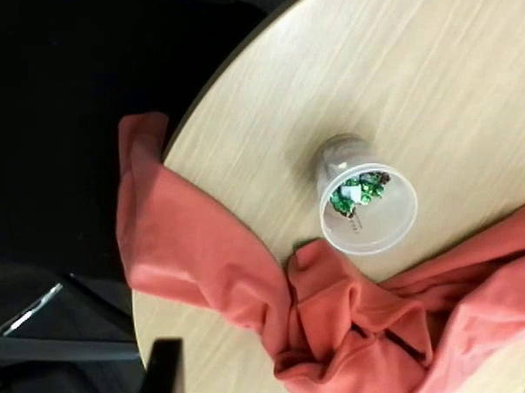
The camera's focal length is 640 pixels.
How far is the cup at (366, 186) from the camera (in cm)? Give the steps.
Physical span ~ 12.0 cm
Endpoints: (362, 138), (372, 255)
Apparent span = sqrt((372 - 362)**2 + (255 - 138)**2) = 117 px
Distance = focal length * physical span / apparent span = 640 * 12.0 / 117 = 65.6 cm
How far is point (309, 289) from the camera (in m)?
0.72
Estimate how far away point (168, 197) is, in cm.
69.3
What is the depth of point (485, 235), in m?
0.75
